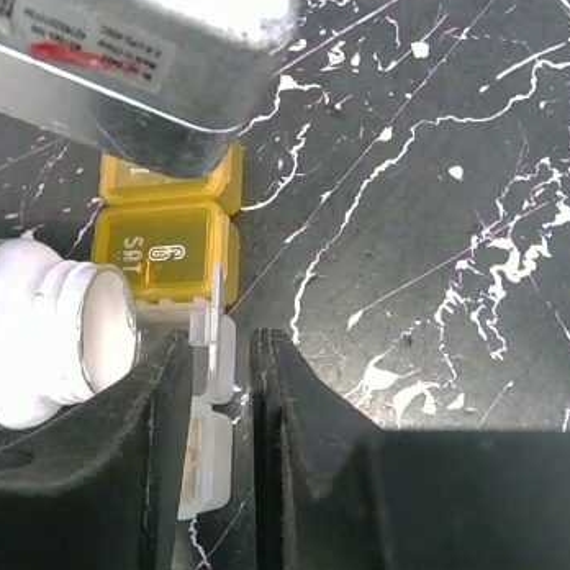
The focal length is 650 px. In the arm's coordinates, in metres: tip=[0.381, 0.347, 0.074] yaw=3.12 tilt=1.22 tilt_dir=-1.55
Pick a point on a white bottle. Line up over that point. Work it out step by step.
White bottle: at (15, 331)
Spot straight below the gripper: (220, 340)
Gap right in the picture ≈ -0.049 m
Gap up in the picture ≈ 0.004 m
Picture right, in the arm's axes = (cos(yaw), sin(yaw)) = (cos(3.12), sin(3.12)) = (-1.000, 0.022)
Picture up, in the arm's axes = (-sin(yaw), cos(yaw)) = (-0.022, -1.000)
Move = gap right * picture right + gap up * picture up = -0.049 * (-1.000, 0.022) + 0.004 * (-0.022, -1.000) = (0.049, -0.005) m
Goal = tip + move = (0.381, 0.347) + (0.049, -0.005) = (0.430, 0.342) m
Distance to move = sqrt(0.049^2 + (-0.005)^2) = 0.049 m
Lined up already (within 0.02 m)? 0.049 >= 0.02, so no
